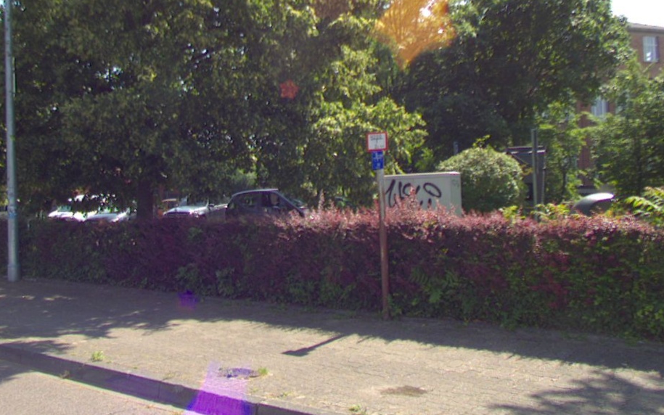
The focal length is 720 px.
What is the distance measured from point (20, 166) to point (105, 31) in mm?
3610

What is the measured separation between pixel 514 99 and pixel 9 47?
45.2ft

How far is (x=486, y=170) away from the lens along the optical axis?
14.3 metres

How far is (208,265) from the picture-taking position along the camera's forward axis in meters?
9.65

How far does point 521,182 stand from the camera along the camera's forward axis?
47.1 feet

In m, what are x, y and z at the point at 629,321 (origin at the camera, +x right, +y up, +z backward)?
(2.63, -0.98, -6.99)

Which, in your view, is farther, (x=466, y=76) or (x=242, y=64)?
(x=466, y=76)

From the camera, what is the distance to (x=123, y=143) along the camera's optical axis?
1051 cm

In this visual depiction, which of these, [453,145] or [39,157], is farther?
[453,145]

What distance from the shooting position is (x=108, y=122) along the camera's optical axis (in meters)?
10.0

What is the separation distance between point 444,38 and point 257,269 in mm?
12828

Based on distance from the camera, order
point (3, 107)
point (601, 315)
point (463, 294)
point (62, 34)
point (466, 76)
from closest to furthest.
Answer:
point (601, 315) < point (463, 294) < point (62, 34) < point (3, 107) < point (466, 76)

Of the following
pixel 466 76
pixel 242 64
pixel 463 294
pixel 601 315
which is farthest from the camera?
pixel 466 76

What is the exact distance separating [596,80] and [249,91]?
13630 millimetres

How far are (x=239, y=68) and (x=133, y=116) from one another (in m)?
1.76

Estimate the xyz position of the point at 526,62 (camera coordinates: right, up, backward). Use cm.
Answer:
(543, 400, -2141)

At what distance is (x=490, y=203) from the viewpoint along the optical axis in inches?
552

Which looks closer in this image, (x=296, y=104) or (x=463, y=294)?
(x=463, y=294)

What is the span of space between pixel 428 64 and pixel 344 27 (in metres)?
11.3

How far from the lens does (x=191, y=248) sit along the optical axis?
9815 mm

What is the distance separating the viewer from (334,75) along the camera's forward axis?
12892 millimetres

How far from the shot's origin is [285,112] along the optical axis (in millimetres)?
12569

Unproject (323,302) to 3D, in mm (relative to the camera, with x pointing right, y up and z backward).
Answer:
(-128, -1084, -8674)
